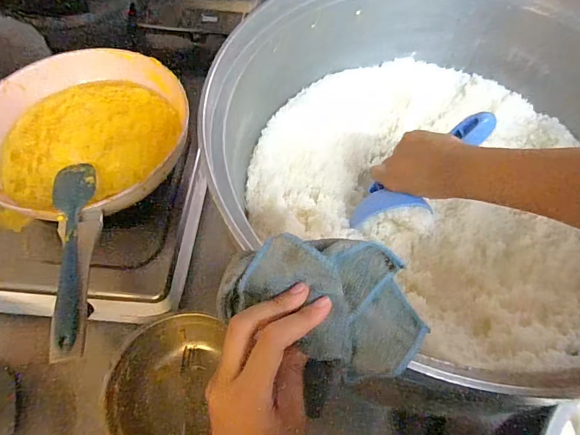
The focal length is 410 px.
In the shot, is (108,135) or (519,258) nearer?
(519,258)

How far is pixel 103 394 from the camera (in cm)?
53.7

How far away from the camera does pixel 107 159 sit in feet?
1.96

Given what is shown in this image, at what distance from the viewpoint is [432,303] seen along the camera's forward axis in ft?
1.46

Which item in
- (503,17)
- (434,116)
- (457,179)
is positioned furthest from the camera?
(434,116)

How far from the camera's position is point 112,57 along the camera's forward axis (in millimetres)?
652

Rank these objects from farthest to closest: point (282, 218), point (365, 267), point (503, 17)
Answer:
point (503, 17), point (282, 218), point (365, 267)

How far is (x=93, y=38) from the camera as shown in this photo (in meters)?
0.91

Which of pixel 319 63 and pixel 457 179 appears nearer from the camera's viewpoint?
pixel 457 179

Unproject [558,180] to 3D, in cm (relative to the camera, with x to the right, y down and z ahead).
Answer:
(20.0, -2.7, 30.5)

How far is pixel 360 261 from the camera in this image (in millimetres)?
288

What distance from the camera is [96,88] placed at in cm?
65.8

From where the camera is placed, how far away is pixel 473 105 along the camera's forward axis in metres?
0.55

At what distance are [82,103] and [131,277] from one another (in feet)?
0.96

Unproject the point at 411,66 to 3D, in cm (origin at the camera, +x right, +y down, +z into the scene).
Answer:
(16.8, -20.9, 56.8)

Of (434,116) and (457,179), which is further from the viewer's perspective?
(434,116)

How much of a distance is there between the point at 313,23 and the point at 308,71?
61 millimetres

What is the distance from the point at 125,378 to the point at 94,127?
37.3 cm

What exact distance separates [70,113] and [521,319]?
2.165 feet

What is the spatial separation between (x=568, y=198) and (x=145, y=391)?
561 millimetres

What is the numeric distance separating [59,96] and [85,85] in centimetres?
4.2

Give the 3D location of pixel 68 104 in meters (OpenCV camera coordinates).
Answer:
(-0.345, -0.176, 0.637)

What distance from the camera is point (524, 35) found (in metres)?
0.50
